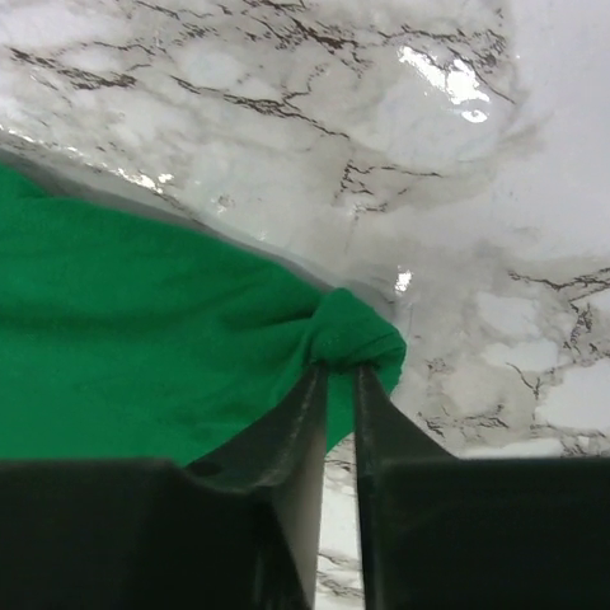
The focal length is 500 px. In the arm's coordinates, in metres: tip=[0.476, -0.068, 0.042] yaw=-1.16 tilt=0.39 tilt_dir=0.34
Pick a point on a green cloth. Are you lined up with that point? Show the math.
Green cloth: pixel (116, 333)
Where the gripper would land: (340, 356)
Error right in the picture ≈ -0.071 m
Error up in the picture ≈ 0.008 m
Picture right, in the arm's axes = (cos(yaw), sin(yaw)) = (cos(-1.16), sin(-1.16)) = (0.399, -0.917)
Picture up, in the arm's axes = (-sin(yaw), cos(yaw)) = (0.917, 0.399)
Move = error right × picture right + error up × picture up = -0.071 × (0.399, -0.917) + 0.008 × (0.917, 0.399) = (-0.021, 0.068) m
Goal = tip + move = (0.476, -0.068) + (-0.021, 0.068) = (0.455, 0.000) m
Length of the move = √((-0.021)² + 0.068²) = 0.071 m
Lined up (within 0.02 m)? 0.071 ≥ 0.02, so no
